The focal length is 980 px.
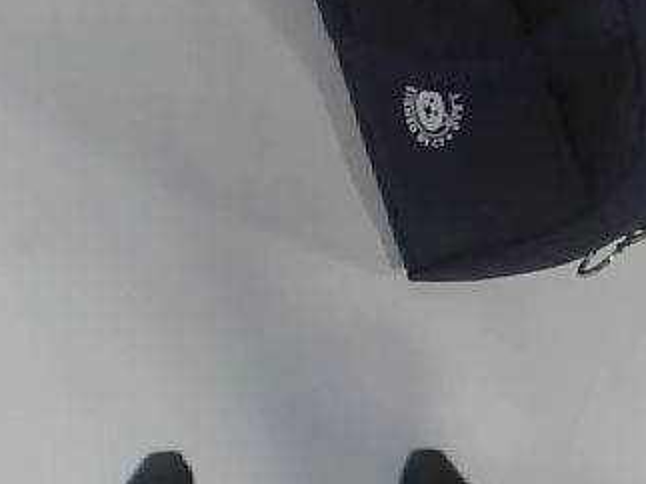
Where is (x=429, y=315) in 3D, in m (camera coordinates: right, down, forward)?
(0.051, 0.036, 0.480)

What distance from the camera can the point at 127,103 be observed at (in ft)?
1.467

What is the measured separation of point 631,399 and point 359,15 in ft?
0.782

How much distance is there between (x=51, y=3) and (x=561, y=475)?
1.082 feet

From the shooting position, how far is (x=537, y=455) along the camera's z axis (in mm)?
487

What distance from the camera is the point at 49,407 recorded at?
415mm

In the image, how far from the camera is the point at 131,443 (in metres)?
0.424

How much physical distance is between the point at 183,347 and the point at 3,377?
0.256 feet

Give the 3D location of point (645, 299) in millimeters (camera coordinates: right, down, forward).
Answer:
(166, 30, 518)

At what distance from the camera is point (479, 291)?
1.611 ft

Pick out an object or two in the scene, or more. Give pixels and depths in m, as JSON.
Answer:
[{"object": "small round white emblem", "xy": [433, 117], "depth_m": 0.432}]

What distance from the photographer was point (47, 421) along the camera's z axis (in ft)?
1.358

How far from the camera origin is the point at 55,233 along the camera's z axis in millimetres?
428

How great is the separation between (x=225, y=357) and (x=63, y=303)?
0.076m

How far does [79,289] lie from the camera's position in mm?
427
